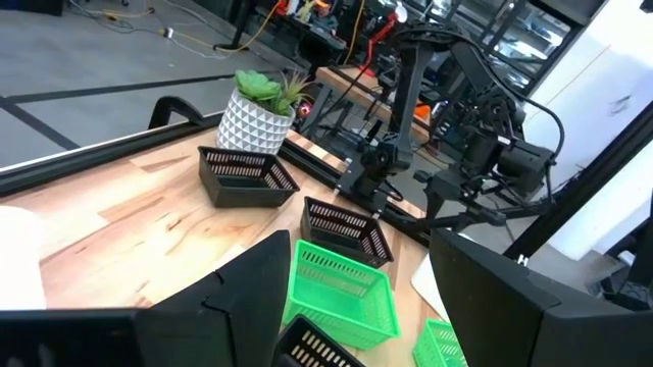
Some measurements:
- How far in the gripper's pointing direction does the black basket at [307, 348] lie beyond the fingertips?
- Approximately 0.190 metres.
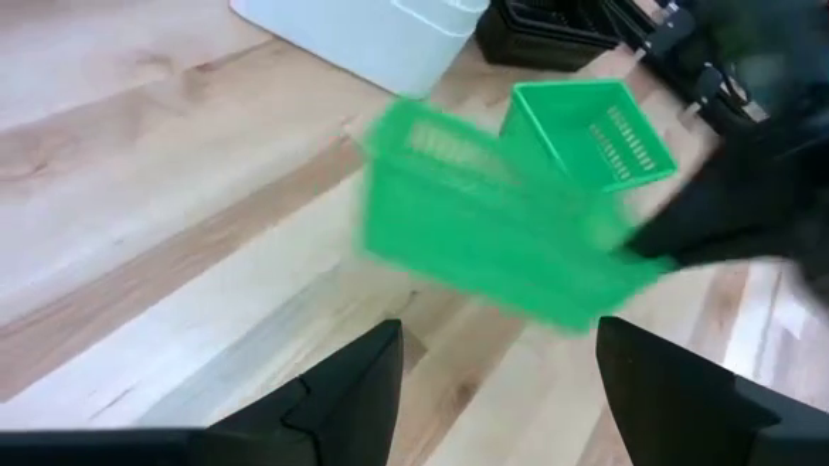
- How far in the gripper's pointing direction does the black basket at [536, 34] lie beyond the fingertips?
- Approximately 0.407 metres.
